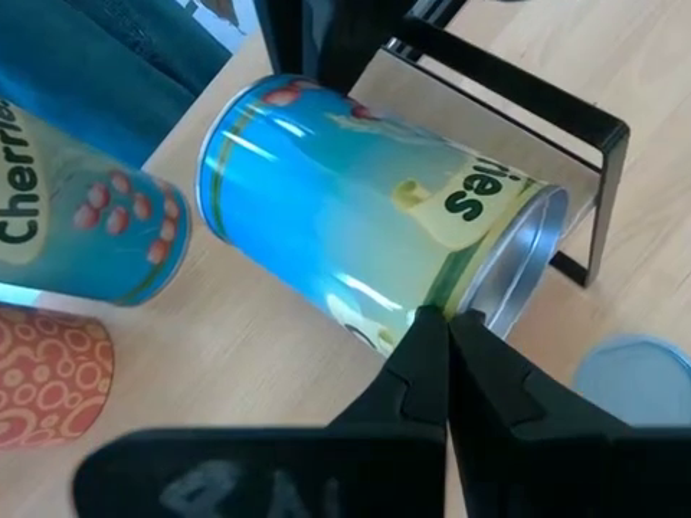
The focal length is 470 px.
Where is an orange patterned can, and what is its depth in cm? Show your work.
Location: (23, 366)
Edge pixels: (23, 308), (23, 446)
Apparent size = 446 - 308 = 138 px
Physical size ≈ 5.7 cm
Depth = focal length × physical size / apparent size = 470 × 5.7 / 138 = 19.4 cm
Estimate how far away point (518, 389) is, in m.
0.068
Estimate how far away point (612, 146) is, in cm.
12.0
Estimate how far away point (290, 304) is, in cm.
18.7
